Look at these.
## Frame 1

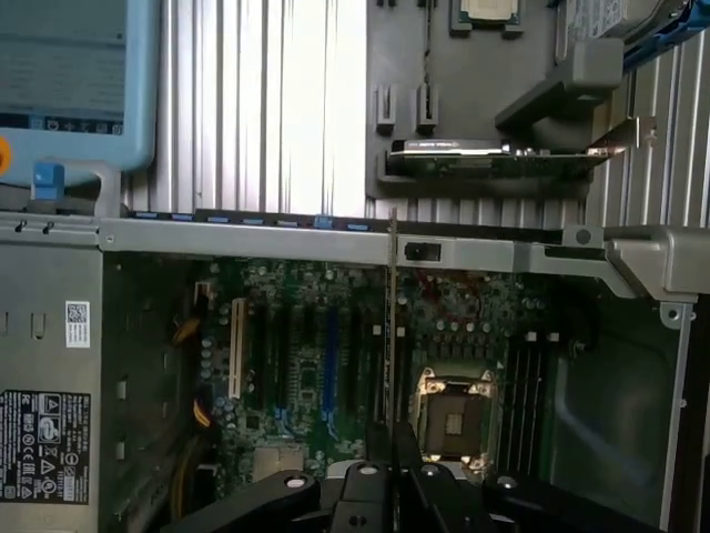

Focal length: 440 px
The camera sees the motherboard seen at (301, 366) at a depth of 39.2 cm.
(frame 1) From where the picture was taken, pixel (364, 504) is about 8.5 cm away.
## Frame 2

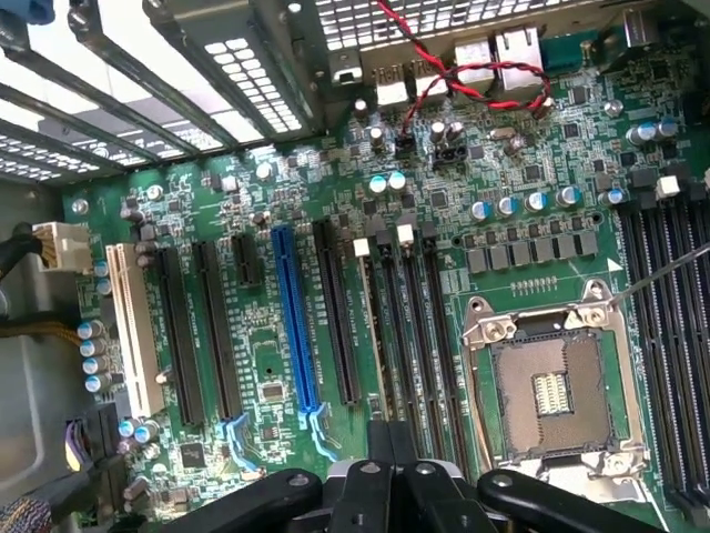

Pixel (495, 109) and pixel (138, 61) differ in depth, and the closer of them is pixel (138, 61).
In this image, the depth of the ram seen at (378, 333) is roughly 21.4 cm.
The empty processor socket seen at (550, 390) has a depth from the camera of 20.9 cm.
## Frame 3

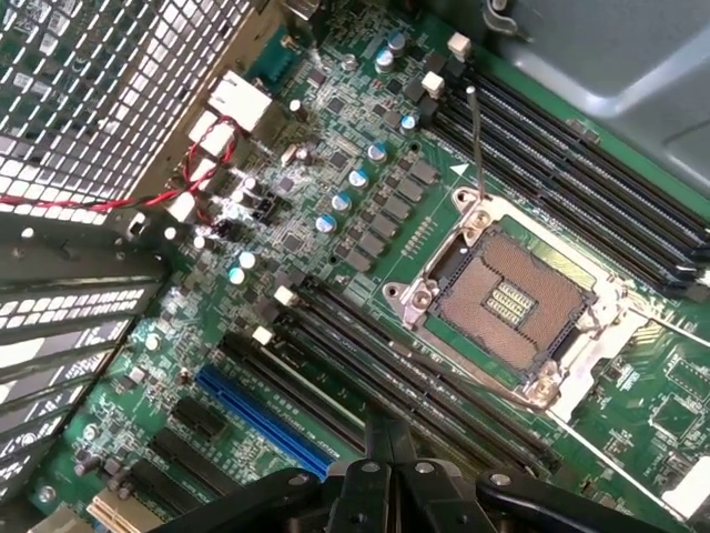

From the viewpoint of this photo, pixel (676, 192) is 19.8 cm away.
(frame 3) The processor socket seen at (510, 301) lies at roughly 20.6 cm from the camera.
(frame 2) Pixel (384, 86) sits 19.9 cm from the camera.
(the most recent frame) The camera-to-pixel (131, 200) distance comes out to 18.9 cm.
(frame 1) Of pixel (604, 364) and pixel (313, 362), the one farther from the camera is pixel (313, 362).
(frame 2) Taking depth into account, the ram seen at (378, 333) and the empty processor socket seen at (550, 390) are 8.7 cm apart.
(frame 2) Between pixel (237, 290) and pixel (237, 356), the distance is 3.4 cm.
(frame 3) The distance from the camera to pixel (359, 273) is 21.2 cm.
